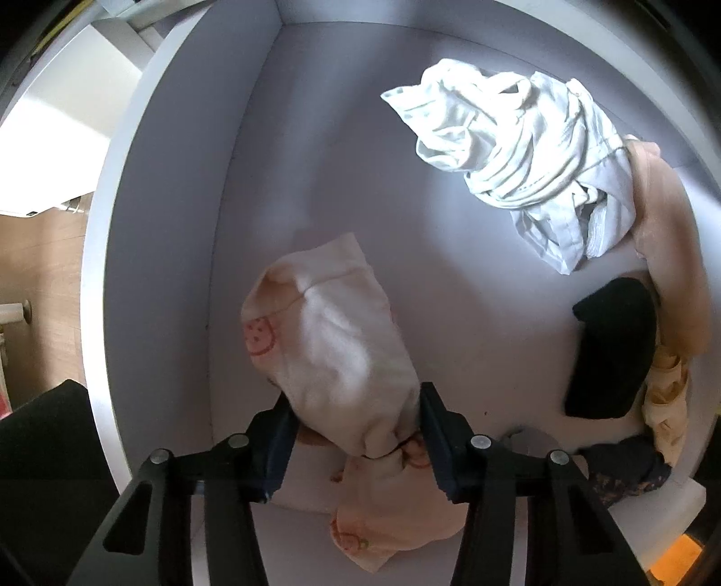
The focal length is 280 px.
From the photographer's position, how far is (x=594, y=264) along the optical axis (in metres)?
0.134

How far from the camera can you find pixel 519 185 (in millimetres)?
94

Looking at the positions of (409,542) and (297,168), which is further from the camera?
(297,168)

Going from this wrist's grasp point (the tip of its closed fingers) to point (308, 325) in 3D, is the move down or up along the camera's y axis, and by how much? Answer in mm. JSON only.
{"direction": "up", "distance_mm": 30}

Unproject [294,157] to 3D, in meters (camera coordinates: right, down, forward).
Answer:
(-0.036, -0.084, 0.133)

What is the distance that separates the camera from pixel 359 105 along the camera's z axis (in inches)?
5.14

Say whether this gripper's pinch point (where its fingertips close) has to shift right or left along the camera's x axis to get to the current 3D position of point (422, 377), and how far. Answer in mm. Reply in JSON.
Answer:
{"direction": "right", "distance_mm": 33}

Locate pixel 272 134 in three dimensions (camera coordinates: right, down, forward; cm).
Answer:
(-5.0, -10.3, 13.2)

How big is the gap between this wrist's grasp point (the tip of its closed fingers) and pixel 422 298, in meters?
0.053

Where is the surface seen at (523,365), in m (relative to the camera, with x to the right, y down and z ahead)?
(0.095, 0.031, 0.139)

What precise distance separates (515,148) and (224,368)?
17.6cm

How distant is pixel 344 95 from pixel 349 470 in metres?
0.200

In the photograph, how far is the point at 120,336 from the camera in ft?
0.255

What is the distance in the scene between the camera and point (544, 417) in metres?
0.141

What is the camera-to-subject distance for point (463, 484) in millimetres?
63

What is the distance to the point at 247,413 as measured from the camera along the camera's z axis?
141mm

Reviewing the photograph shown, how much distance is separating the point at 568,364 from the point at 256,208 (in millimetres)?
209

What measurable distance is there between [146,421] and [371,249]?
0.138m

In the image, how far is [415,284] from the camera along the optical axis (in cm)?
13.6

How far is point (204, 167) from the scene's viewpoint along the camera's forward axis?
0.373 feet

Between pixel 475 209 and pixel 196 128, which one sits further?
pixel 475 209

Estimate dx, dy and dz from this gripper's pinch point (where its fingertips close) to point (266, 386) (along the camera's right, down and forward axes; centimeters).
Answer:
(-5.0, 0.5, 0.9)

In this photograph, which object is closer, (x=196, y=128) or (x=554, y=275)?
(x=196, y=128)

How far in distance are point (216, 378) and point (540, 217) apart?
19.5cm

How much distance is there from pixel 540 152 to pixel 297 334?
4.81 inches
